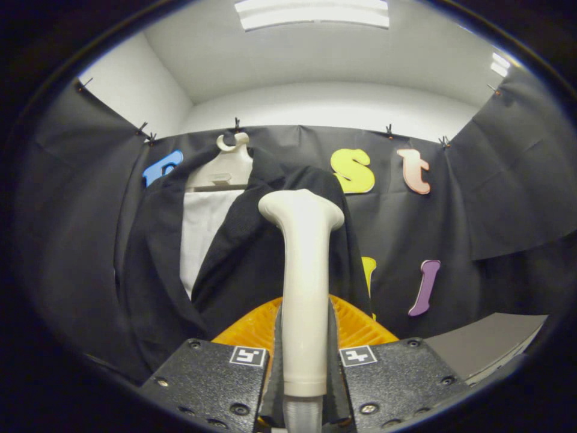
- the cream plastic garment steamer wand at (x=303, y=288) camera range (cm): 11.2
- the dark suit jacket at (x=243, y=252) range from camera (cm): 24.7
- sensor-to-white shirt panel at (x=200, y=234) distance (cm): 26.2
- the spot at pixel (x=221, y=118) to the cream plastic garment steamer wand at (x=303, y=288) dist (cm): 167.5
